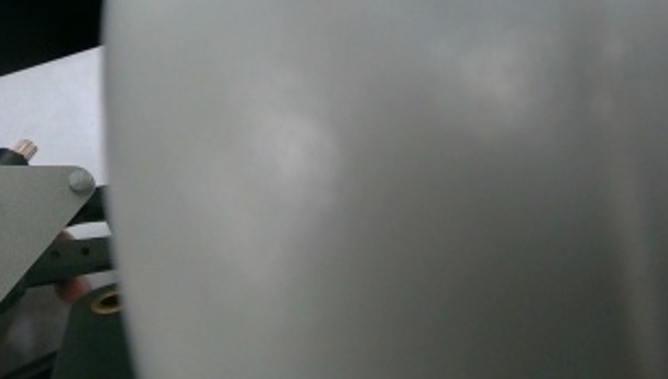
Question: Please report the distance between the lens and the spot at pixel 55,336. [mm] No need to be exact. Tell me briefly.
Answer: About 220 mm from the camera.

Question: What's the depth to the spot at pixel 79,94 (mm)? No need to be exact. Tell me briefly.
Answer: 326 mm from the camera.

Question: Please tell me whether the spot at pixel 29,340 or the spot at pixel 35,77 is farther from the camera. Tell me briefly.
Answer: The more distant is the spot at pixel 35,77.

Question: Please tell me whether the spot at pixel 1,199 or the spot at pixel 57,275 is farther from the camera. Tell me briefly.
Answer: Probably the spot at pixel 57,275.

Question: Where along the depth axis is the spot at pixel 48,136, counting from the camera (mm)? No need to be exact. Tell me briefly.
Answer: 303 mm or so.

